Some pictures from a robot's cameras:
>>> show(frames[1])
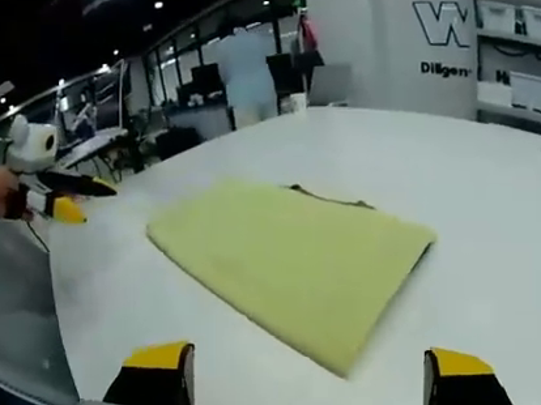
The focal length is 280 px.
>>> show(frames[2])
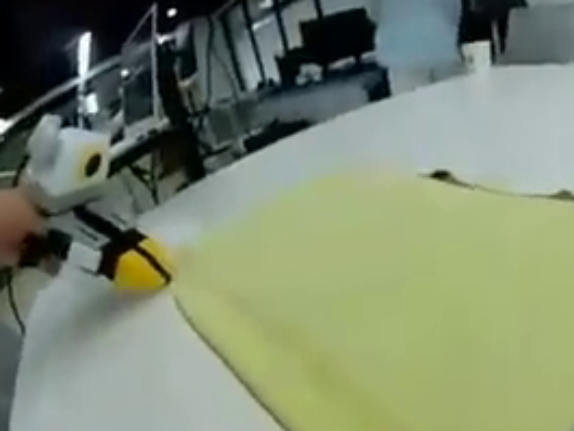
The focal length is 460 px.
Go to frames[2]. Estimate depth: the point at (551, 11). 197.4 cm
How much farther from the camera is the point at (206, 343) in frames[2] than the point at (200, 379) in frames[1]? 9.0 cm
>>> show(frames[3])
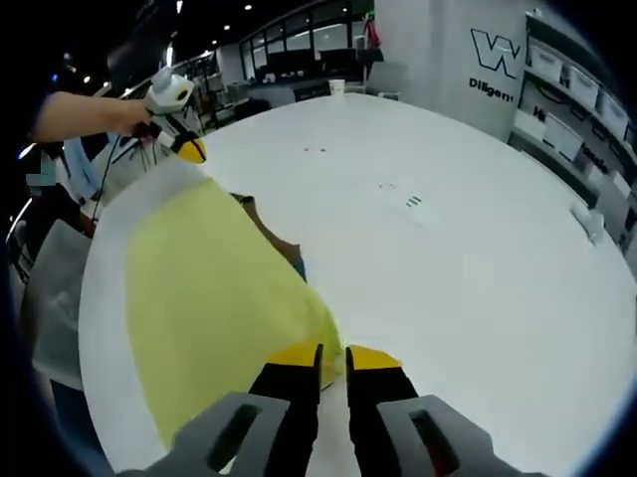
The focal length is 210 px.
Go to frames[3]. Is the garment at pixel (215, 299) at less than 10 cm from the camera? No
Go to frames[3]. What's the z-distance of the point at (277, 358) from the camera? 8.5 cm
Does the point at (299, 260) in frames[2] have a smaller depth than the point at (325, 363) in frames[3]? No
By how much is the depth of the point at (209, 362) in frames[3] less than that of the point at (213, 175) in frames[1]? 46.7 cm
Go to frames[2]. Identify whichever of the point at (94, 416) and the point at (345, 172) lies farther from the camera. The point at (345, 172)
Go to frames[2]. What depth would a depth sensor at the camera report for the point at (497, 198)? 28.8 cm
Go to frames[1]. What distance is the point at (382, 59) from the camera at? 228.1 cm
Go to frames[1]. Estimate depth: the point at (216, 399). 17.0 cm
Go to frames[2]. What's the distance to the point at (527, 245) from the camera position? 22.1 cm
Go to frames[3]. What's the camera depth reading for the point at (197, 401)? 11.3 cm
